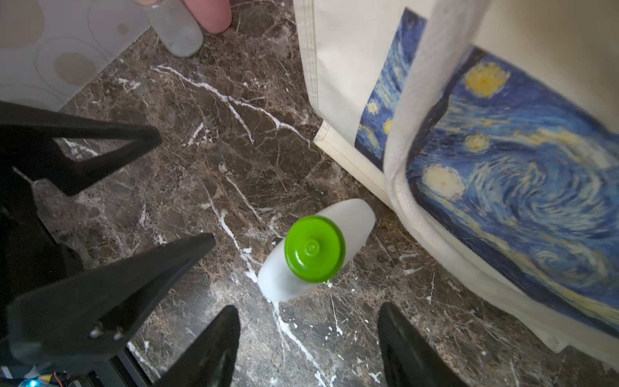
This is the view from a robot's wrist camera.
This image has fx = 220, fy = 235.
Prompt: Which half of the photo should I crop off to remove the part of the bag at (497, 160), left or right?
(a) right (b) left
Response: (a)

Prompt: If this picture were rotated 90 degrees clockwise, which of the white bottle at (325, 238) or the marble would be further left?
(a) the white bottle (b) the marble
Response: (a)

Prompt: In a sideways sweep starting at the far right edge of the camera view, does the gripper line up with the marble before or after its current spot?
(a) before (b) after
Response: (b)

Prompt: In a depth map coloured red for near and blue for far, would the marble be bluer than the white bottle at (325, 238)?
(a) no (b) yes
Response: (b)

